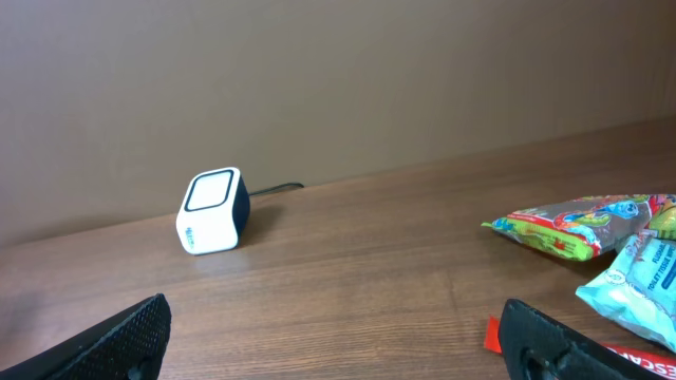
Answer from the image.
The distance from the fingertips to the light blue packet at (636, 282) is 285 mm.
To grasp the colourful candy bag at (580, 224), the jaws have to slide right.
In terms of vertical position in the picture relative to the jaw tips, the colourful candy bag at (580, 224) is further up.
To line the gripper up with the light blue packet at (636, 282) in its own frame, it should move 229 mm to the right and 101 mm down.
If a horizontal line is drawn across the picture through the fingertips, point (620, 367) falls below it.
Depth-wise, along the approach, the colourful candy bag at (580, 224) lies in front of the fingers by 179 mm.
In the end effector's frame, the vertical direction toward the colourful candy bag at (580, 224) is down.
